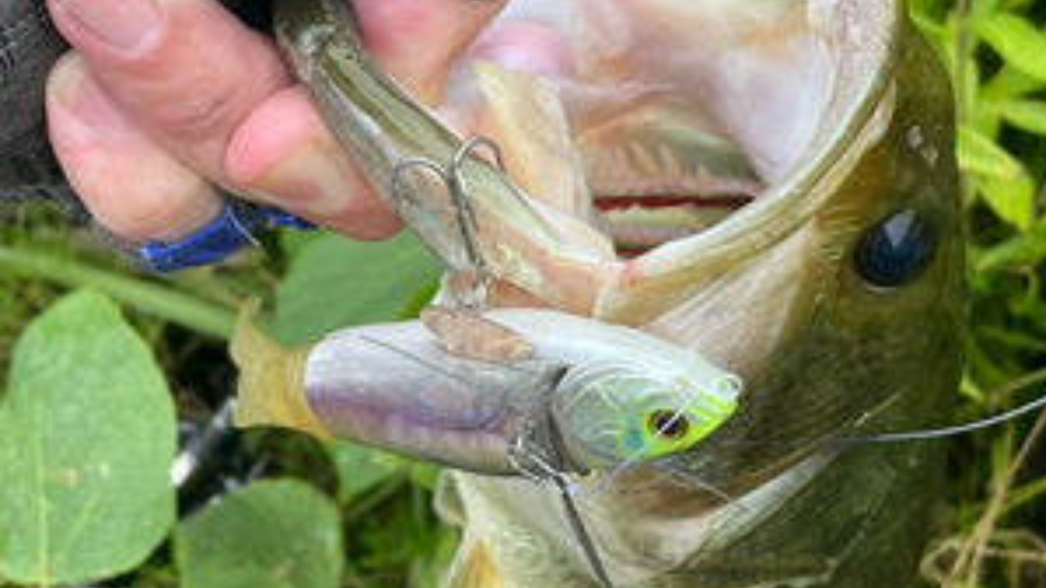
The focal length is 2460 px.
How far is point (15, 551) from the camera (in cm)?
63.4
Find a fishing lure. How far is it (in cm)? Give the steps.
Location: (491, 393)
Edges: (243, 376), (732, 411)
Apparent span = √((732 - 243)² + (411 - 376)²) = 490 px
Physical span ≈ 8.8 cm
Distance from the camera = focal length · physical span / apparent span = 2460 · 8.8 / 490 = 44.2 cm
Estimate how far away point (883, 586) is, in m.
0.533
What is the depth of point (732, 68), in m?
0.507
